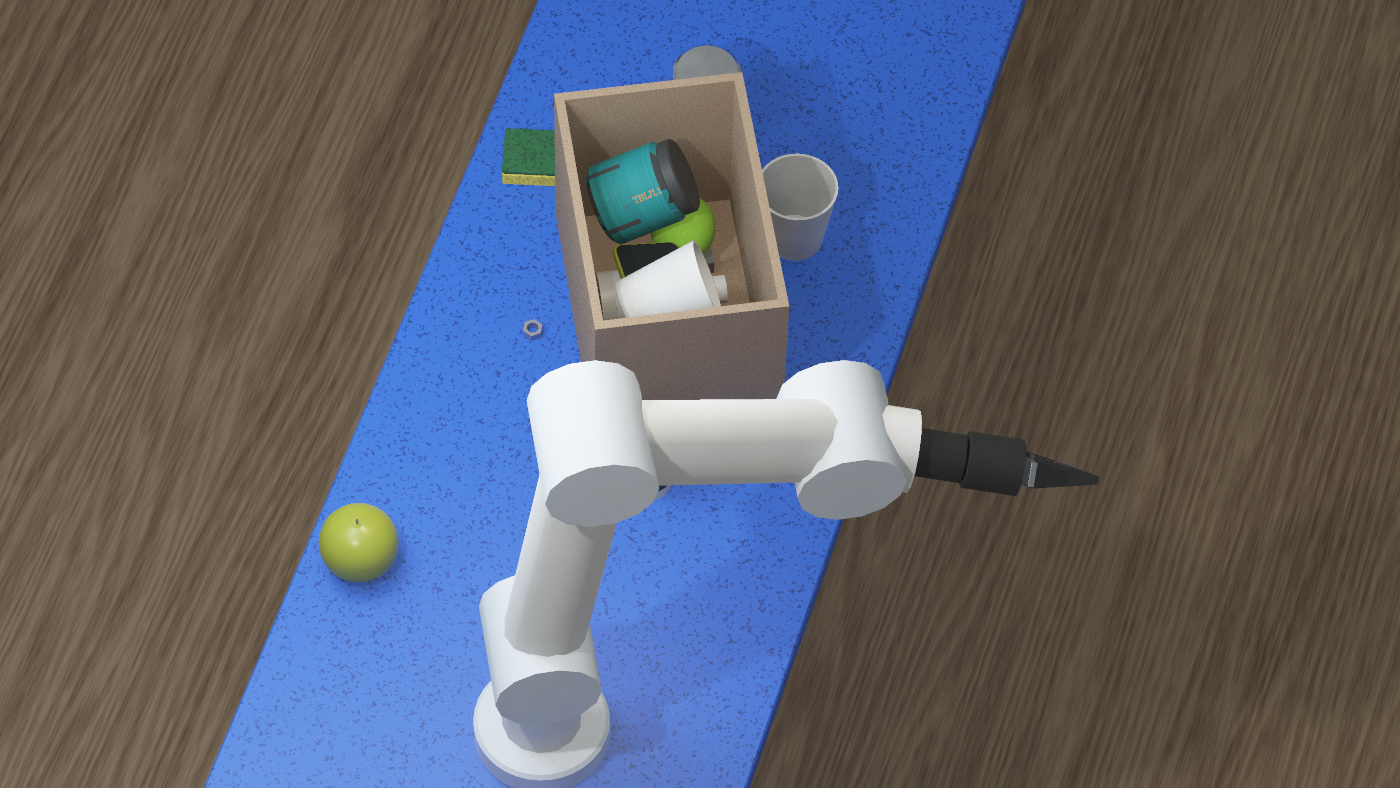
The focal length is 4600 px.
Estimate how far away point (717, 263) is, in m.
4.981
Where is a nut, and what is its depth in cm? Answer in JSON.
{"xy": [532, 334], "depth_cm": 491.8}
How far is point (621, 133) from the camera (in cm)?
489.3
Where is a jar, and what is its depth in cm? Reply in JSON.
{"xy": [642, 190], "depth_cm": 483.3}
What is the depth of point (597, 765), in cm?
464.2
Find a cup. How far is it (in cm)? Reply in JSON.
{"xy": [669, 285], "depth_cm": 476.1}
